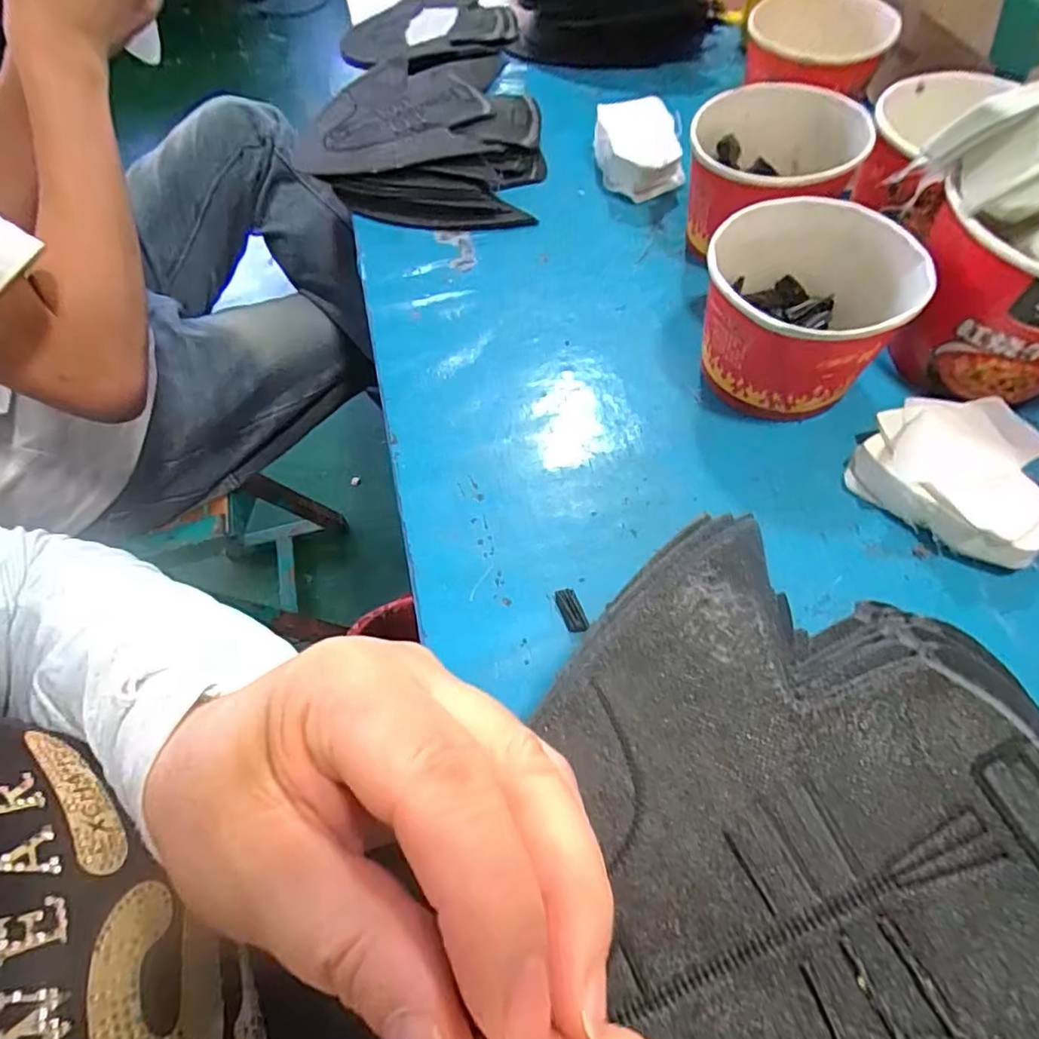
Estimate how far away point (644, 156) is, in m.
0.496
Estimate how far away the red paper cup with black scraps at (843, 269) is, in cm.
37.1
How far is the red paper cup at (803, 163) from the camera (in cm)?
44.5
